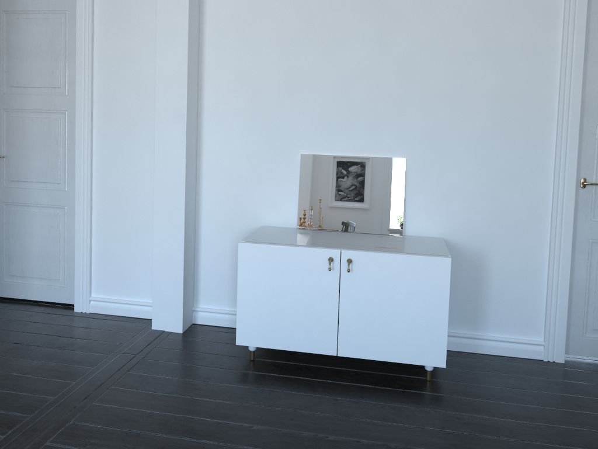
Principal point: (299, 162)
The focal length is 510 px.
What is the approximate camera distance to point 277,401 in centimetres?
264

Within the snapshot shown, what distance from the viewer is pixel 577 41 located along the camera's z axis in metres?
3.10

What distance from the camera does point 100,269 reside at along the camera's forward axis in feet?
12.5

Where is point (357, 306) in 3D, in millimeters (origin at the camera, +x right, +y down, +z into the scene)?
(327, 803, 2894)

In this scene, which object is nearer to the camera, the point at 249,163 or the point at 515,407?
the point at 515,407

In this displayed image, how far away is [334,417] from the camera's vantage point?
251 centimetres

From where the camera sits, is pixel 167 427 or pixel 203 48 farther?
pixel 203 48

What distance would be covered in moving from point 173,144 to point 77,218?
101 centimetres

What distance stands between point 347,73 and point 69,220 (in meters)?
2.35

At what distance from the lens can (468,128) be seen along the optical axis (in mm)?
3273

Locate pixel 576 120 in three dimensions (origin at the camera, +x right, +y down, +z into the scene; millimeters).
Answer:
(1685, -258, 3128)

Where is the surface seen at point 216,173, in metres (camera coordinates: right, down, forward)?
(-0.57, 0.07, 3.59)

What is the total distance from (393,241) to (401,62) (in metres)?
5.55

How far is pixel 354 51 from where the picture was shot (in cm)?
338

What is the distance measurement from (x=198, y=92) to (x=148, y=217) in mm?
967

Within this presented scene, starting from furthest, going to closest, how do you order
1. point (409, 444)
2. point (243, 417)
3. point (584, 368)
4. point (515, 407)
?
point (584, 368) → point (515, 407) → point (243, 417) → point (409, 444)

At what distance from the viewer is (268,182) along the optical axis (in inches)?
139

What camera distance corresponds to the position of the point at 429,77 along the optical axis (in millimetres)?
3298

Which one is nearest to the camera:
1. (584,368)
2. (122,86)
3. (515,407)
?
(515,407)

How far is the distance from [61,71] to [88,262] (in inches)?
56.6

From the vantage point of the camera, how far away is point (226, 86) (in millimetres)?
3550

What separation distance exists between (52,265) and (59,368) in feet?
3.90

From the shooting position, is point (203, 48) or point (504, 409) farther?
point (203, 48)
